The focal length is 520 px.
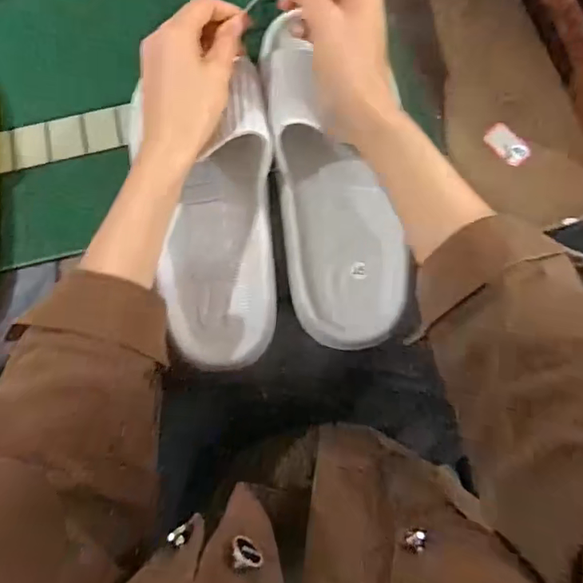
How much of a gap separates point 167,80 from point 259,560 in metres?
0.28

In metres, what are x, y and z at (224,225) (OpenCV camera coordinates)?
(-0.054, -0.054, 0.401)

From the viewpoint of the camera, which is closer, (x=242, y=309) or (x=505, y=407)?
(x=505, y=407)

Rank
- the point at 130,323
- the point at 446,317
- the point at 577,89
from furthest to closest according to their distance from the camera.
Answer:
the point at 577,89 → the point at 446,317 → the point at 130,323

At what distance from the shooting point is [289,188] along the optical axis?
1.300 ft

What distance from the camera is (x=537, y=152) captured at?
465mm

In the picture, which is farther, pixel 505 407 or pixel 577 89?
pixel 577 89

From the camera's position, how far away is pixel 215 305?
39.2 centimetres

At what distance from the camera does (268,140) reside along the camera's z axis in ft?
1.19

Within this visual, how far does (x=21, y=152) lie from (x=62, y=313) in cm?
19.9

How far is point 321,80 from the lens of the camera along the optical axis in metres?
0.34

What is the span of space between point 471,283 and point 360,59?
164 millimetres

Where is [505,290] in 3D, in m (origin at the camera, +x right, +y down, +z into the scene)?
(0.119, -0.004, 0.312)

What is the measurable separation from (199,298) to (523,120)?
12.96 inches

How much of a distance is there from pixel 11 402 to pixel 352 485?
0.21 metres

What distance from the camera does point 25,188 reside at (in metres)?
0.40

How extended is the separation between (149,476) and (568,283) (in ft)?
0.88

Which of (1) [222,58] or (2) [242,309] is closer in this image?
(1) [222,58]

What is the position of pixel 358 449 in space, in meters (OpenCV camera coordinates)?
(0.043, 0.103, 0.388)

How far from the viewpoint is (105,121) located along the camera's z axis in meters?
0.42

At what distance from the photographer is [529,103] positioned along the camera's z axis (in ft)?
1.53

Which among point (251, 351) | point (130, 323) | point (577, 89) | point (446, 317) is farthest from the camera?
point (577, 89)

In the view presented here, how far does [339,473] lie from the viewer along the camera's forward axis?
36.8 cm
